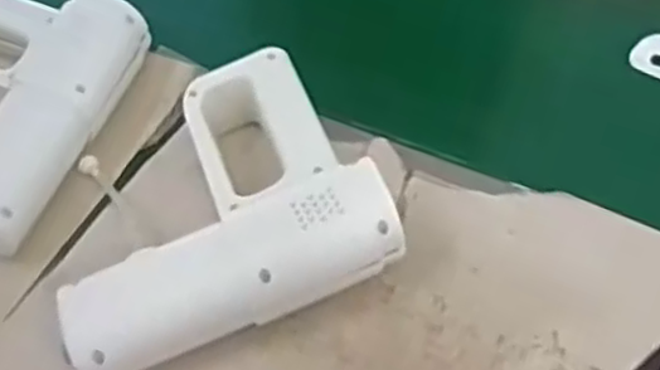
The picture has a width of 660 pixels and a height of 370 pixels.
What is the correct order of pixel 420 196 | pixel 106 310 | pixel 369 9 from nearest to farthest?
pixel 106 310
pixel 420 196
pixel 369 9

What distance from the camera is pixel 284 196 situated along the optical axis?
52.7cm

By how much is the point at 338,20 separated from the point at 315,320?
0.411 metres

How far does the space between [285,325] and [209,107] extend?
0.546 ft

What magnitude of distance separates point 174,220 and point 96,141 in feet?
0.315

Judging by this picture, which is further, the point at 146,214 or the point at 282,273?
the point at 146,214

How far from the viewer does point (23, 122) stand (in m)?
0.595

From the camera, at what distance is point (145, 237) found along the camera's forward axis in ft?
1.941

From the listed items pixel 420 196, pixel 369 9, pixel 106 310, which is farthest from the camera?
pixel 369 9

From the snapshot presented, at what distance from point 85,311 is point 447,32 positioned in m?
0.542

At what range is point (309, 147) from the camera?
0.558 metres

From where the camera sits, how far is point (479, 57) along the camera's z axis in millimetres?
922

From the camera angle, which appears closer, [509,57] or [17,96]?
[17,96]

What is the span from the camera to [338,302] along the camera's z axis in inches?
21.74

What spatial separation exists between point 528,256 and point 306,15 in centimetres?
39.6

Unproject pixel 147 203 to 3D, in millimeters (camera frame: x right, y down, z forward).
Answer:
(-129, 13, 605)

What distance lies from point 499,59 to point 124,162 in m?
0.465

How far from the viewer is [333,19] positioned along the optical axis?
2.846 ft

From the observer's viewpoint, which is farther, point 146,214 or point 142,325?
point 146,214

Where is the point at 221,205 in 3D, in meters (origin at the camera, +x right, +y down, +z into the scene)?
(-0.069, 0.013, 0.545)

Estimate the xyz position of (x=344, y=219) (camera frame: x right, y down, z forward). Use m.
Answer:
(0.009, 0.021, 0.519)

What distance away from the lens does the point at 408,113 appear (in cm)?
91.5

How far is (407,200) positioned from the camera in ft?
1.951
